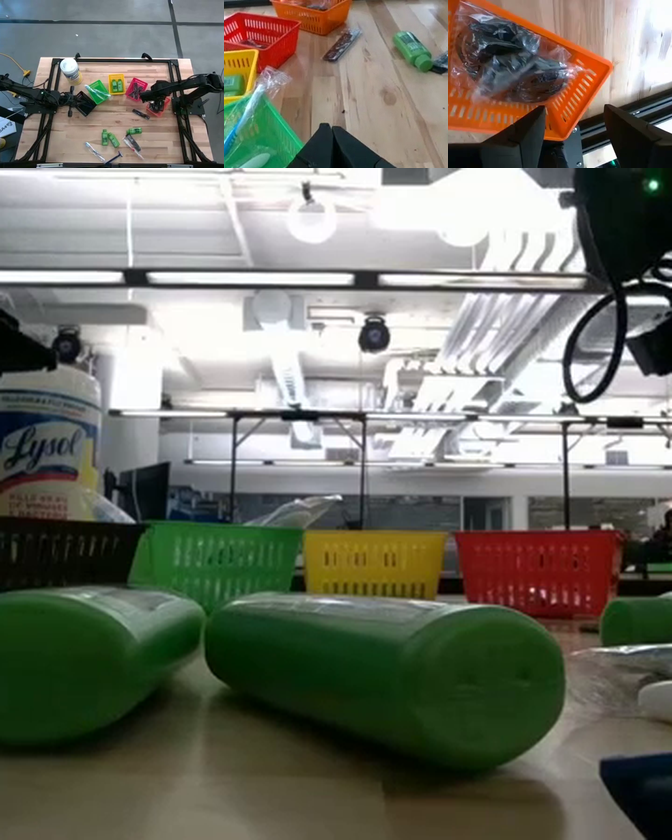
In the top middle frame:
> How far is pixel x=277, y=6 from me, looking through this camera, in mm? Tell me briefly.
From where the picture was taken, pixel x=277, y=6 is about 580 mm away.
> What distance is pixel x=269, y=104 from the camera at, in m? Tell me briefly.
The camera is separated from pixel x=269, y=104 by 0.279 m.
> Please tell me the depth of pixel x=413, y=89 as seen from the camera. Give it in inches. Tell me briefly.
From the lens, pixel x=413, y=89 is about 15.8 in away.
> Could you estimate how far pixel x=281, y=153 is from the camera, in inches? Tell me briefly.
In this image, the depth of pixel x=281, y=153 is roughly 11.0 in.
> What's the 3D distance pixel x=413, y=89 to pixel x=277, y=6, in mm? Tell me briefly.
Measured in 3D, the distance from pixel x=413, y=89 to pixel x=277, y=6 is 370 mm.
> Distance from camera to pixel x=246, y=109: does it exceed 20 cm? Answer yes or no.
yes
